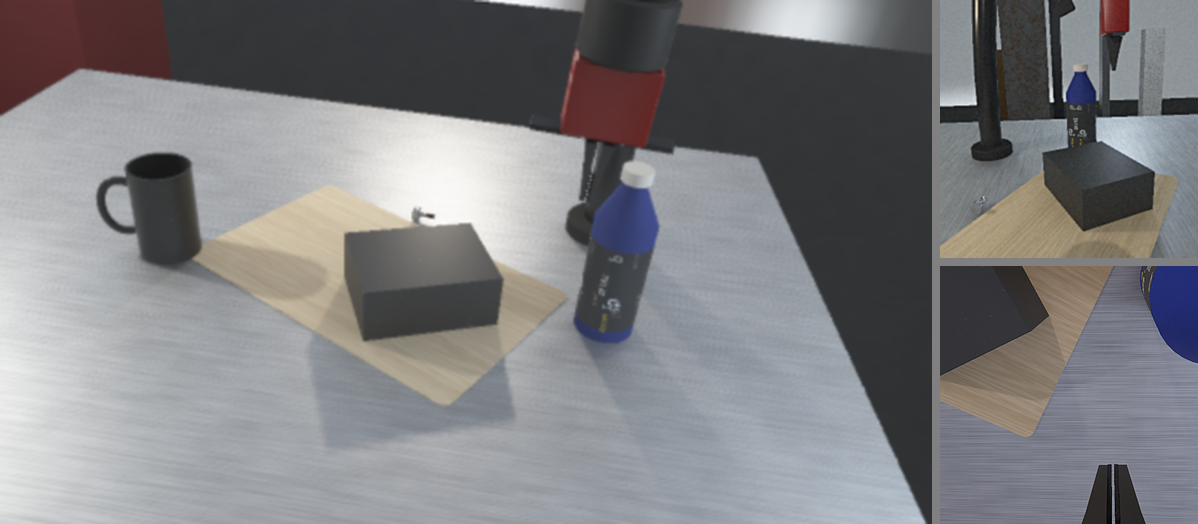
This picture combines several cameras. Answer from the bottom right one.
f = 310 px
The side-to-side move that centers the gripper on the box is 11 cm to the left.
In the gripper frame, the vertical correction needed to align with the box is 4 cm up.
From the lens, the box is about 22 cm away.
